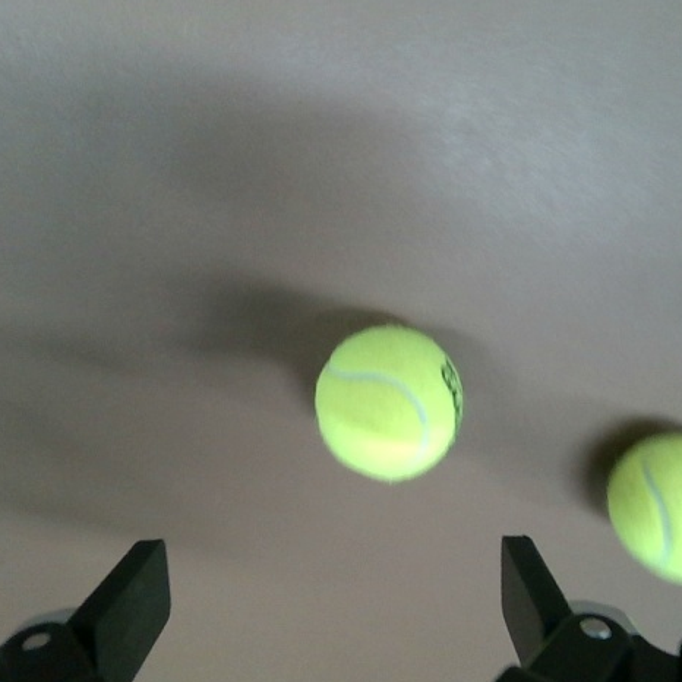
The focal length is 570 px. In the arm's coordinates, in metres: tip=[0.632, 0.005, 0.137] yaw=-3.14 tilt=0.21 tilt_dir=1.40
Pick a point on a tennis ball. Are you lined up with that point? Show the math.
Tennis ball: pixel (390, 391)
Going straight down, the gripper lands at: (351, 424)
Gap right in the image ~ 0.016 m
Gap up in the image ~ 0.015 m
Image right, in the arm's axes = (cos(yaw), sin(yaw)) = (cos(-3.14), sin(-3.14)) = (-1.000, -0.002)
Image up, in the arm's axes = (-sin(yaw), cos(yaw)) = (0.002, -1.000)
Move = gap right * image right + gap up * image up = 0.016 * (-1.000, -0.002) + 0.015 * (0.002, -1.000) = (-0.016, -0.015) m
New position = tip + move = (0.632, 0.005) + (-0.016, -0.015) = (0.616, -0.010) m
Length of the move = sqrt((-0.016)**2 + (-0.015)**2) = 0.022 m
Lined up (within 0.02 m)? 0.022 >= 0.02, so no
